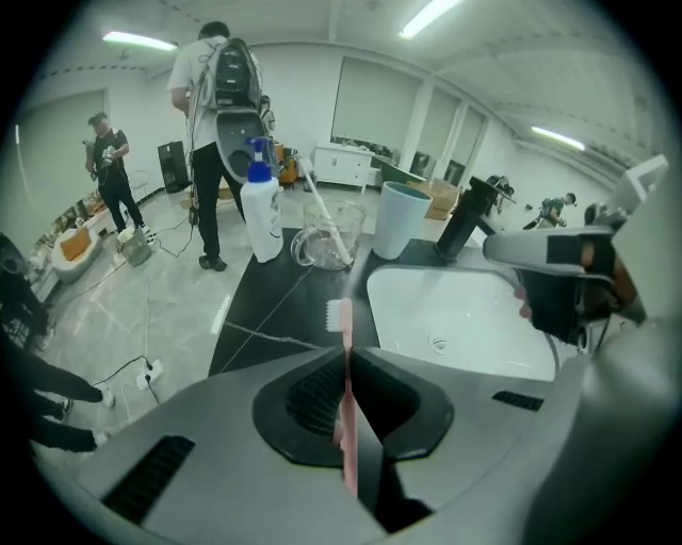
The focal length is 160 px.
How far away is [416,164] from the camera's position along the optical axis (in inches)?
122.44

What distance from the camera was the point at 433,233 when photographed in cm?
217.2

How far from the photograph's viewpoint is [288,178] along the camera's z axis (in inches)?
93.52

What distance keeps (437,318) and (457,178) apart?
4.833 m

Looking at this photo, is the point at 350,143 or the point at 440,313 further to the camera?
the point at 350,143

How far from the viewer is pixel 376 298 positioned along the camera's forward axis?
0.802 feet

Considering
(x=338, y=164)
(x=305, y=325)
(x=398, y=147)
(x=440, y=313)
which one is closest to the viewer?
(x=305, y=325)

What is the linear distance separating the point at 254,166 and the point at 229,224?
1941mm

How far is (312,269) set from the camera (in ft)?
0.793

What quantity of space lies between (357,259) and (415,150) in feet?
12.535

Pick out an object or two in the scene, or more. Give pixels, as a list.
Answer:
- pink toothbrush (338, 317)

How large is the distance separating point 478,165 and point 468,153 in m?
0.412

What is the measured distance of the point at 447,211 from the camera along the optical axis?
252.3 centimetres

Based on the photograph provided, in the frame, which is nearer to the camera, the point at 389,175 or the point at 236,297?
the point at 236,297

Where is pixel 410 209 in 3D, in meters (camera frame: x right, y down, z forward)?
(0.091, -0.085, 0.207)

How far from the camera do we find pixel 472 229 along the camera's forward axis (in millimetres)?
272

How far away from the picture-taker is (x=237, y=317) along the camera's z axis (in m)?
0.166

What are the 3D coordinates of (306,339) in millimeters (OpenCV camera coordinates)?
(-43, 77, 167)
